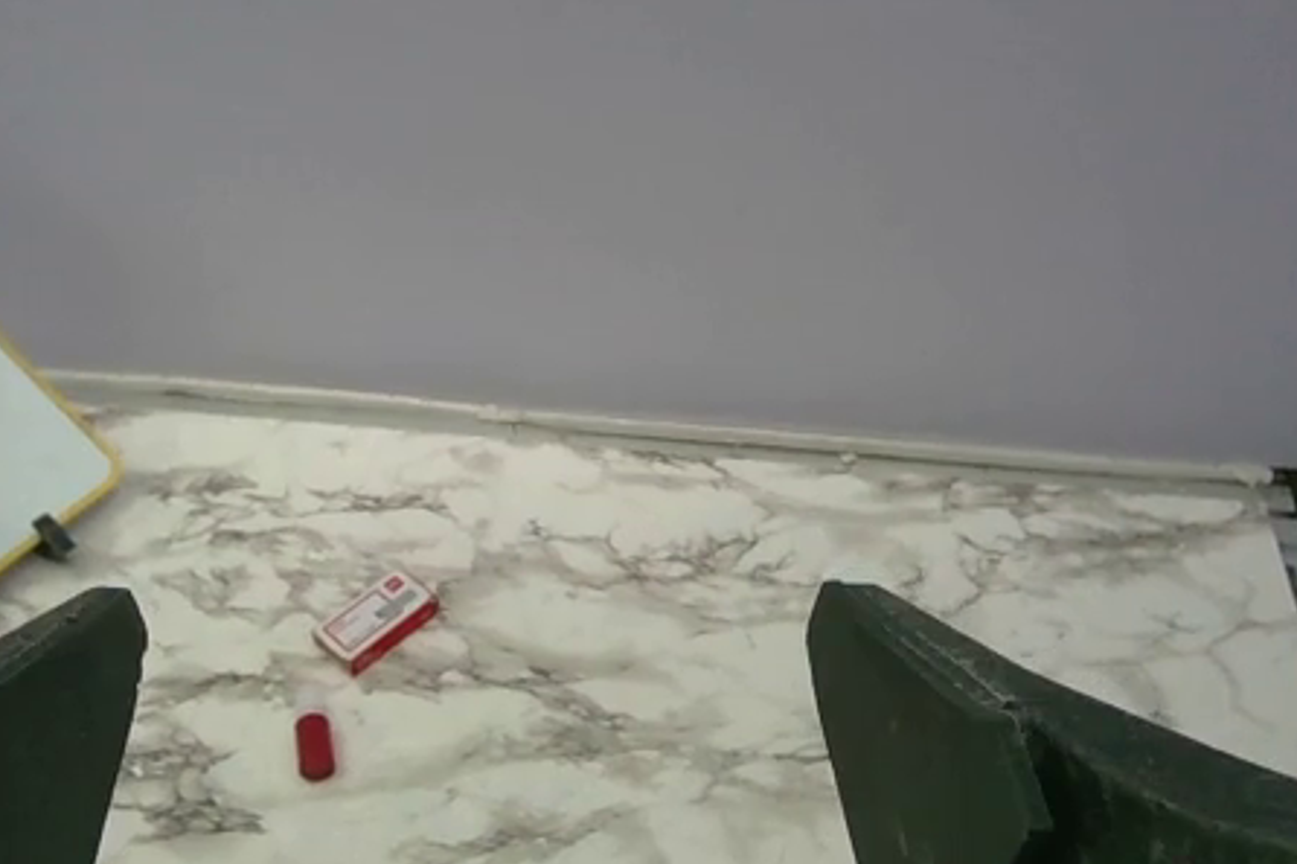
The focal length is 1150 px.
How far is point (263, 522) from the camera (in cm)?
79.2
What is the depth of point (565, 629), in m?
0.70
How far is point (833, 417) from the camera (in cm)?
80.3
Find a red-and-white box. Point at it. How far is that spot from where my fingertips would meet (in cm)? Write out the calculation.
Where the fingertips would meet: at (473, 606), depth: about 14.9 cm
Red-and-white box: at (399, 603), depth: about 70.7 cm
Forward = object depth - fingertip depth = 70.7 - 14.9 = 55.8 cm
Right of the fingertips: about -7.1 cm
Down from the fingertips: about 6.7 cm
Straight-line distance = sqrt(forward^2 + right^2 + down^2) = sqrt(55.8^2 + (-7.1)^2 + 6.7^2) = 56.6 cm
